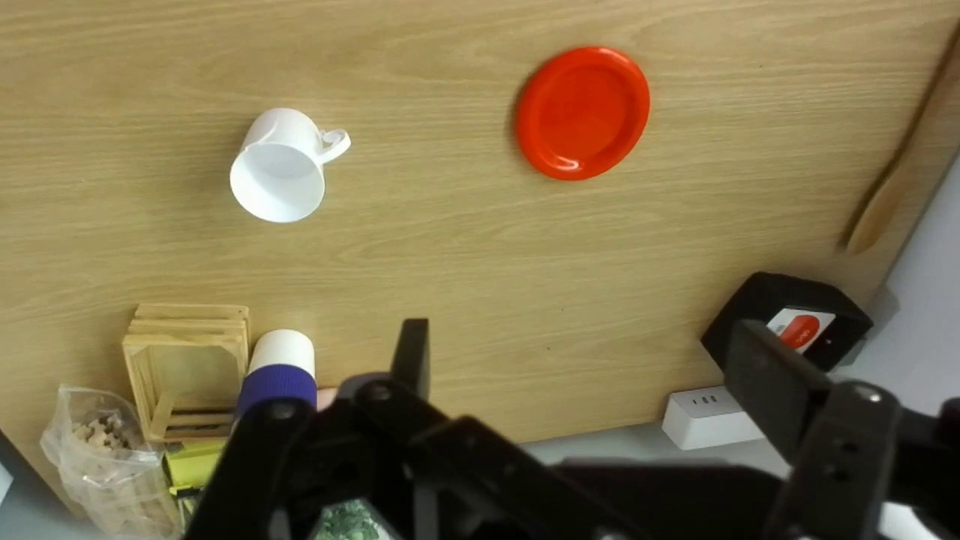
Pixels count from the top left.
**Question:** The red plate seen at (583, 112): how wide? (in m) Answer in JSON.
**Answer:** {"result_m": 0.134}

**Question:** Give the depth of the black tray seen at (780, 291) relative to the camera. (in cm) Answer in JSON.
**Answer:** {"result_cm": 71.1}

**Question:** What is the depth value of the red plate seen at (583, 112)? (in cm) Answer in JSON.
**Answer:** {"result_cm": 53.5}

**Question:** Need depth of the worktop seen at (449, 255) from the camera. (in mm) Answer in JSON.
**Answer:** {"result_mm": 615}

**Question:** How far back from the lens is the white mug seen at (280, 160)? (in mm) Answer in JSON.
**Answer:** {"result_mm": 443}

